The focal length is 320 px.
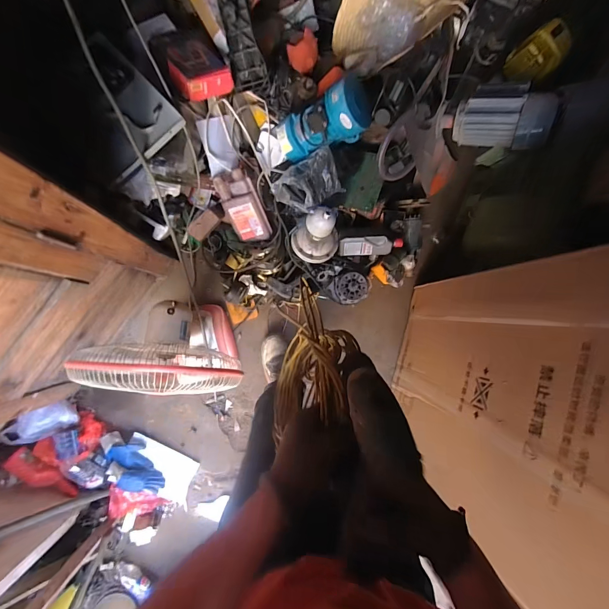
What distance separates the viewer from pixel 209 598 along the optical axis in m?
0.314

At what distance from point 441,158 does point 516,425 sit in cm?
102.1

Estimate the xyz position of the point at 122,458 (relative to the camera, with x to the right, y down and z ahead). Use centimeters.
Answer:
(-68.3, 58.1, 121.3)

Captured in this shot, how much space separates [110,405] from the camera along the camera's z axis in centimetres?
127.8

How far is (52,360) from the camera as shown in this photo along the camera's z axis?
91.3cm

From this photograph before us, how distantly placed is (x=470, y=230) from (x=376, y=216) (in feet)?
1.262

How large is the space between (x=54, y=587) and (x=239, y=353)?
0.868 metres

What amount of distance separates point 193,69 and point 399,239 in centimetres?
84.6

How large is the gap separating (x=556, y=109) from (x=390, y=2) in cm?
63.1

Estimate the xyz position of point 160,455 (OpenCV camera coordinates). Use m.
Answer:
(-0.568, 0.598, 1.277)

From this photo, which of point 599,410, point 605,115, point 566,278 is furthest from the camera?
point 605,115

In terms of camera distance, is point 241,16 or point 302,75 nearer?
point 241,16

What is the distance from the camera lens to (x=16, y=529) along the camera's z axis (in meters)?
0.969

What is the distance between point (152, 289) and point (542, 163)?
4.814ft

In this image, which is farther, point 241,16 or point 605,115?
point 605,115

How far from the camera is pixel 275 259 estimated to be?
1.158 metres

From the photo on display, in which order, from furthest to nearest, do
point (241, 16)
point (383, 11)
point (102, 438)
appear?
point (102, 438) → point (383, 11) → point (241, 16)

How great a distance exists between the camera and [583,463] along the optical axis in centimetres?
51.8

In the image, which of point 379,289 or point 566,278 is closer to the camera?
point 566,278

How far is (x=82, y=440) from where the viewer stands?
1186mm

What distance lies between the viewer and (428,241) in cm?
139.8

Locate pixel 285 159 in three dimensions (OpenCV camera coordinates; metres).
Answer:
(-0.064, -0.499, 1.111)

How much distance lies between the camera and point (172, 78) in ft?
3.078
